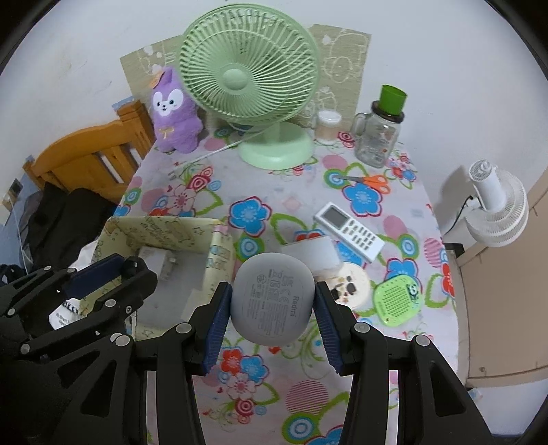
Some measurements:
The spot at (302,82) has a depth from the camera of 8.9 in.
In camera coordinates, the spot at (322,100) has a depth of 16.9 in.
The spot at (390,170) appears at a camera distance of 16.5 in.
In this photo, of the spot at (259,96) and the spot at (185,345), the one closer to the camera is the spot at (185,345).
